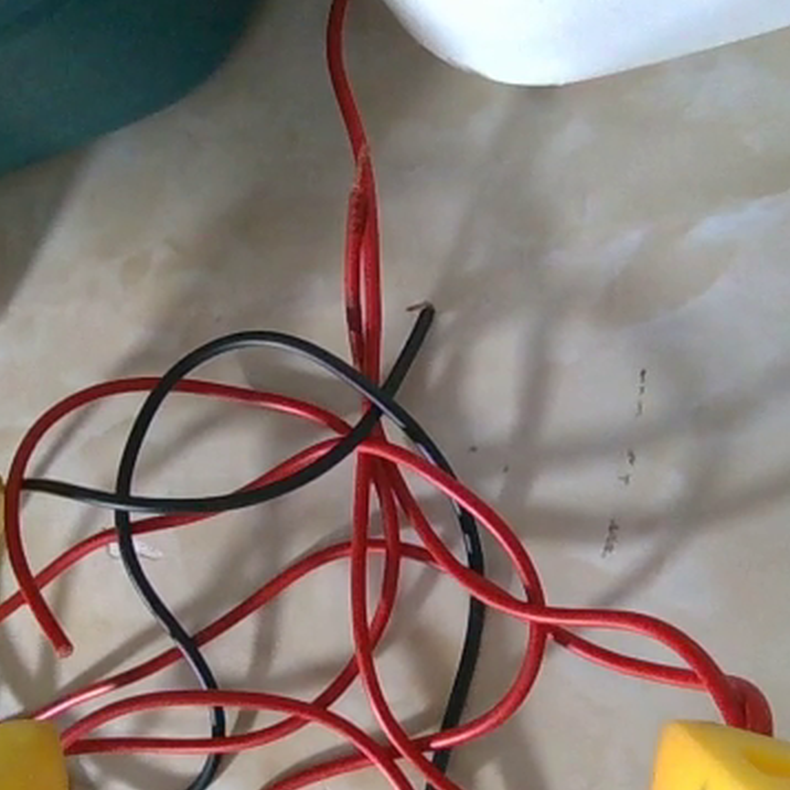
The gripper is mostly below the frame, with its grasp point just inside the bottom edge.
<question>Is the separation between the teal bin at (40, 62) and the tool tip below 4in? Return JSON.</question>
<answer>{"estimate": false}</answer>
